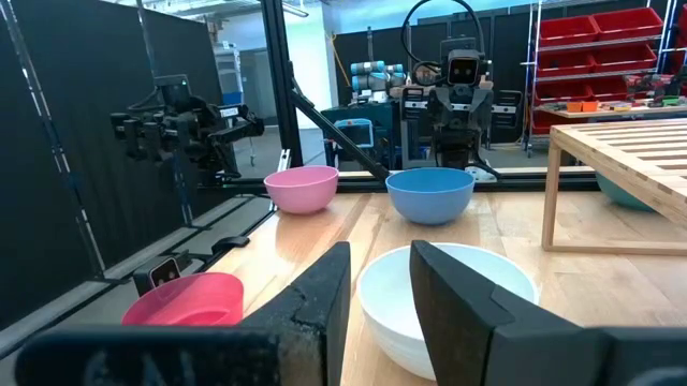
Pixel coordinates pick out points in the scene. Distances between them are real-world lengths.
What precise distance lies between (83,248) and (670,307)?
267.9 cm

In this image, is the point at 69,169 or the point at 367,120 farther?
the point at 367,120

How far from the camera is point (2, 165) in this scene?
5.791 ft

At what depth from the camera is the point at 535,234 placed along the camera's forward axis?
0.517 metres

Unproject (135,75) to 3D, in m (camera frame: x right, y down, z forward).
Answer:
(-1.512, -0.868, 2.491)

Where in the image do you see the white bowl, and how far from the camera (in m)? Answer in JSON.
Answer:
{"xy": [395, 298], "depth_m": 0.345}

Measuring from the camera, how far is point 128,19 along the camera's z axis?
95.76 inches

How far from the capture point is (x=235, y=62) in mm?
3778

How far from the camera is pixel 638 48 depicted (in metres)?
3.491

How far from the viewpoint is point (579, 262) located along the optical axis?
435mm

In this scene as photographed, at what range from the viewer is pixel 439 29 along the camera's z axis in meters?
3.951

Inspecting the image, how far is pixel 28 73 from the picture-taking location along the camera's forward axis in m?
1.869

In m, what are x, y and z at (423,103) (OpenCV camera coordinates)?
(0.128, -0.149, 0.562)

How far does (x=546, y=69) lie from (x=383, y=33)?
1.810 meters

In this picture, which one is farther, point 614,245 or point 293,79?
point 293,79

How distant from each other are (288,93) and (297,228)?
1.063 ft

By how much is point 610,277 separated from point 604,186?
11.37 inches

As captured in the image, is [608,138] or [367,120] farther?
[367,120]
